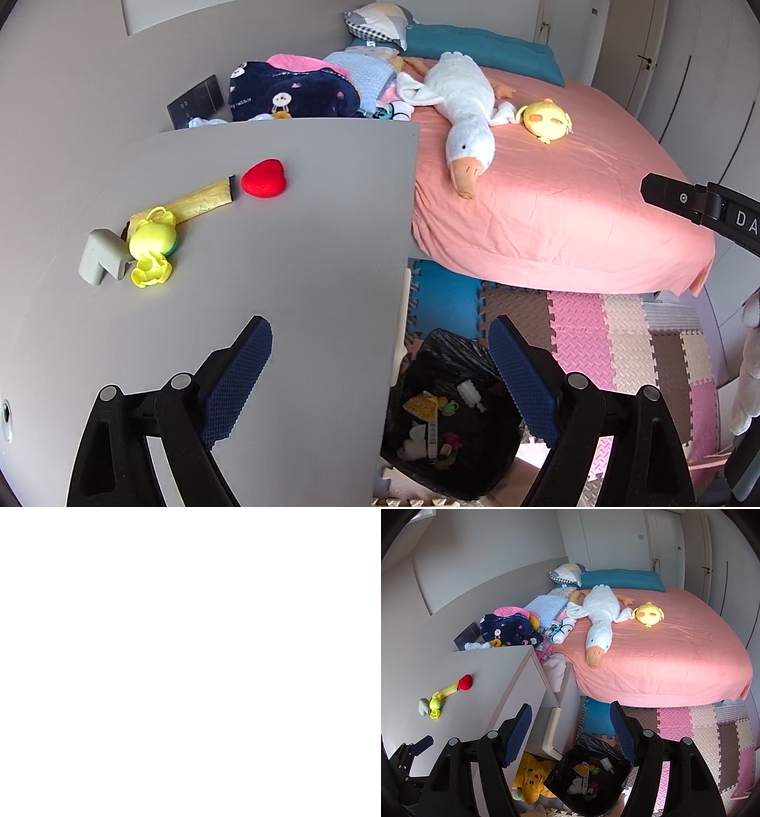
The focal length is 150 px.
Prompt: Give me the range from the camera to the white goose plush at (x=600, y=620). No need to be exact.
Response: ~800 mm.

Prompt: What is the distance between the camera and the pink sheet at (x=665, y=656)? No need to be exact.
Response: ~661 mm.

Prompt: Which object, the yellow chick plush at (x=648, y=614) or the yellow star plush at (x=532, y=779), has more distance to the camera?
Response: The yellow chick plush.

